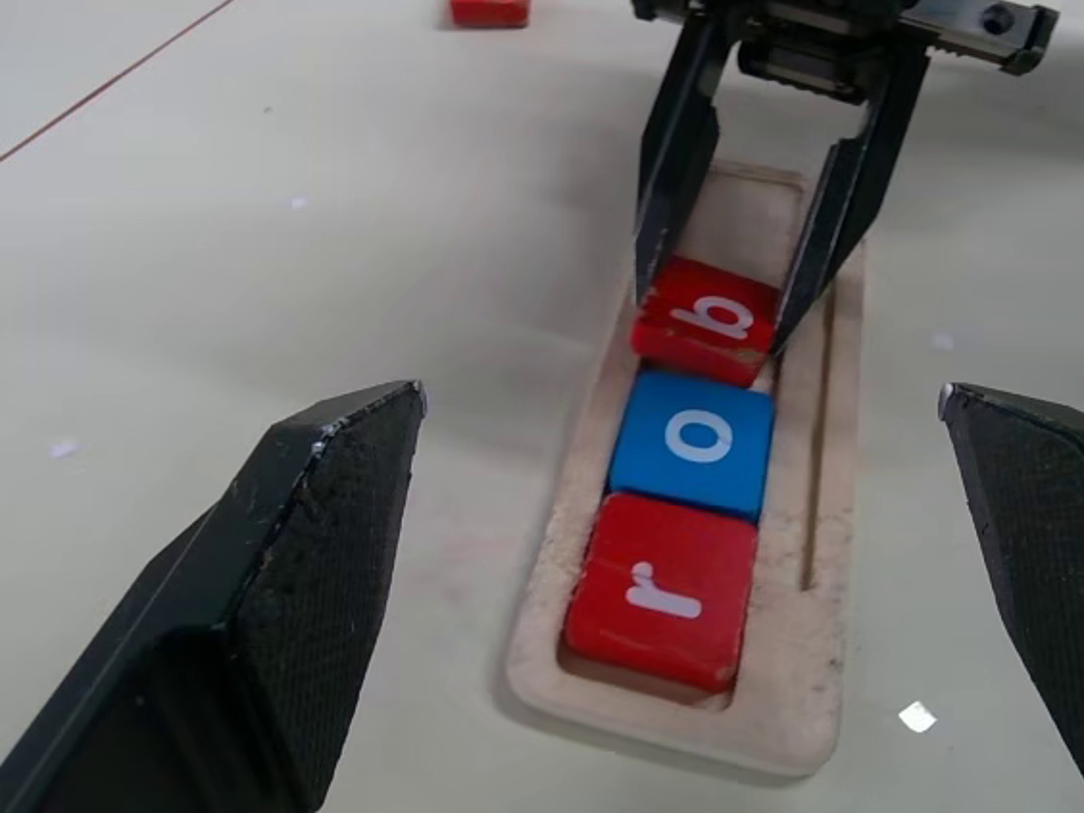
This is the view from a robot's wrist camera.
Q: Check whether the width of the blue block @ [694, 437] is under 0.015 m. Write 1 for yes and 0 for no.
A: 0
